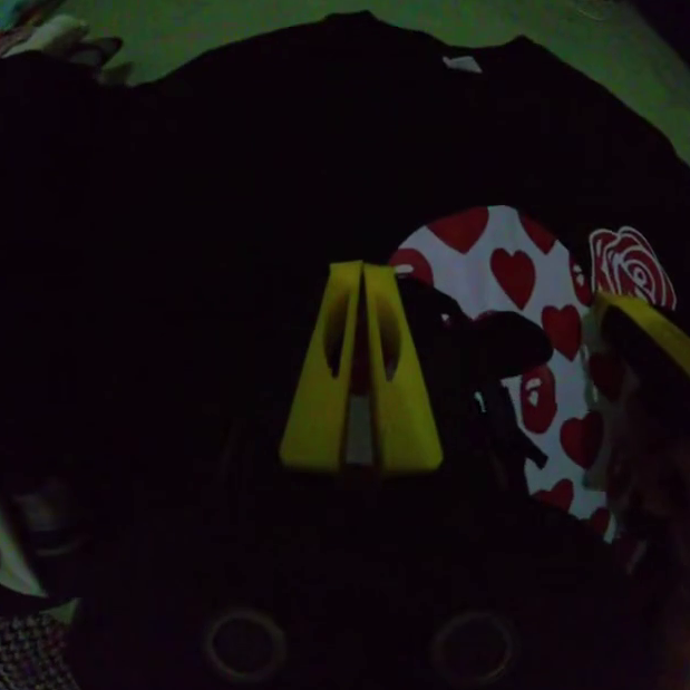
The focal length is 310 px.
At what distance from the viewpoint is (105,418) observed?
23.7 cm

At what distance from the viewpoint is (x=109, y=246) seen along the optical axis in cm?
24.5

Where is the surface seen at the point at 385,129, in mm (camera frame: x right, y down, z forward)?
(40, -222, 275)

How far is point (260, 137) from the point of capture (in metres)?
0.265

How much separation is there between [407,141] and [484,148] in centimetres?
9.2

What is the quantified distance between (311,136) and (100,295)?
0.259 metres

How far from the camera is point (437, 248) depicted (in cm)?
27.4

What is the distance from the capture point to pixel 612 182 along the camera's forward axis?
288 millimetres

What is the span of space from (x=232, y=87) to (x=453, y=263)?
0.315 m

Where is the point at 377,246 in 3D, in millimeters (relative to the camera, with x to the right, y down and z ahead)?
(29, -88, 271)

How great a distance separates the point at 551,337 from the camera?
0.897 feet

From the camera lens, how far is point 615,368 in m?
0.272

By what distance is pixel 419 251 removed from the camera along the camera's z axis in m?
0.272

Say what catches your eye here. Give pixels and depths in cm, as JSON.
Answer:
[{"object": "red rose", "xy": [631, 265], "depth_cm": 28.4}, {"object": "black short-sleeve shirt", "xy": [274, 164], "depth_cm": 26.6}]

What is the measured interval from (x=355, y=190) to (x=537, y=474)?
328mm
